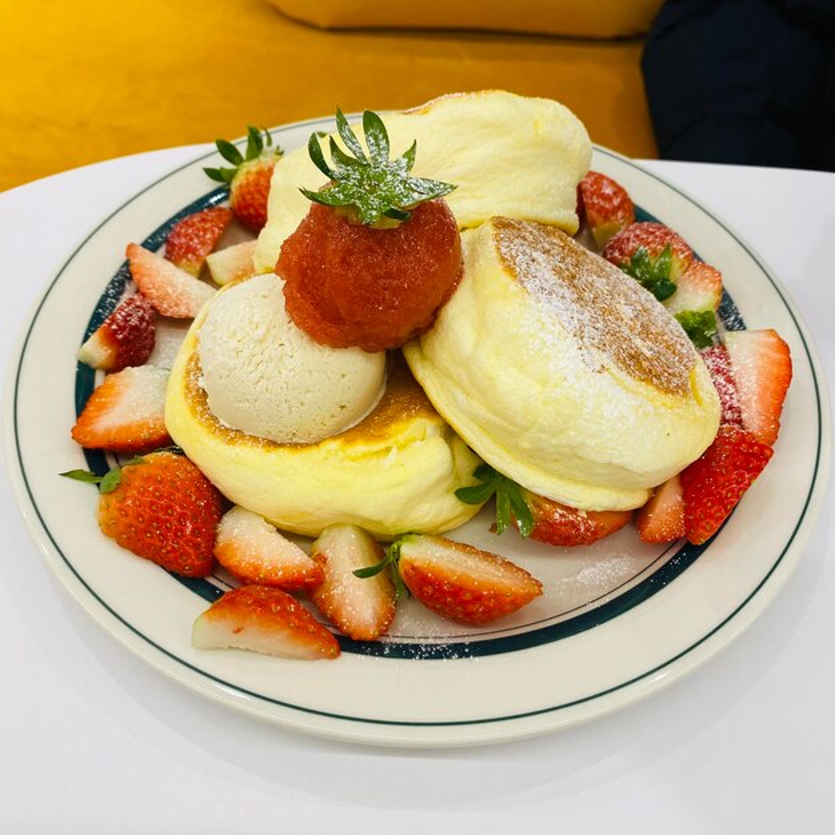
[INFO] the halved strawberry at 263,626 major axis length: 4.0 centimeters
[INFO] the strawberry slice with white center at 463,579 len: 4.2 centimeters
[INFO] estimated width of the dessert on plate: 22.2 centimeters
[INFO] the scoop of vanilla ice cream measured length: 5.8 centimeters
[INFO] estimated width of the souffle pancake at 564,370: 8.9 centimeters
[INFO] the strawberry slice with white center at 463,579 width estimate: 2.3 centimeters
